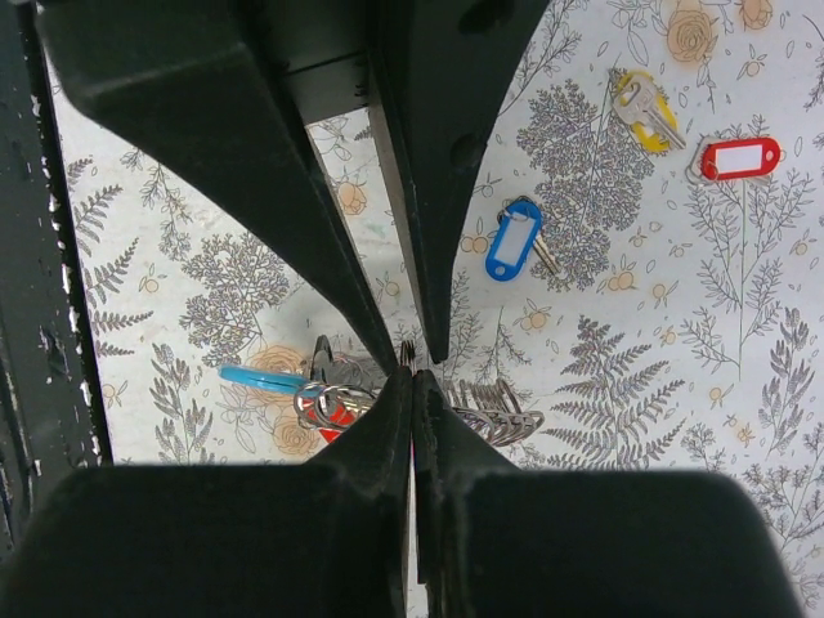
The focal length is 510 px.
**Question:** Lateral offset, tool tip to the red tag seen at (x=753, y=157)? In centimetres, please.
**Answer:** right by 20.1 centimetres

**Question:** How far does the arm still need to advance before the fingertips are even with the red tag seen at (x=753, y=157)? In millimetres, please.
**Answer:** approximately 182 millimetres

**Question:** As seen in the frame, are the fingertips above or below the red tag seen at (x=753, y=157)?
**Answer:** below

